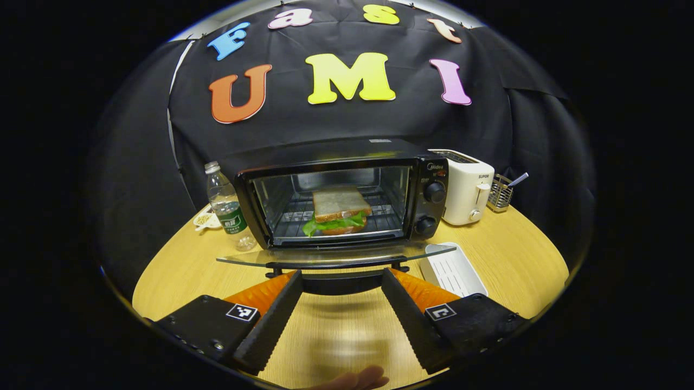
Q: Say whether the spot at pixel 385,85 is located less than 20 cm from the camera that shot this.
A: No
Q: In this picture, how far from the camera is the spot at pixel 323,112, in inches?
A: 21.4 in
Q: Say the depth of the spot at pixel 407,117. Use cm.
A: 54.5 cm
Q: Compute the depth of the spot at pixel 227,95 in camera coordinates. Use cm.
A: 46.8 cm
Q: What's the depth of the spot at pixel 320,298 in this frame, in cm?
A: 21.7 cm
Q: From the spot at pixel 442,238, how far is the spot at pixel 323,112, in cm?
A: 56.7 cm
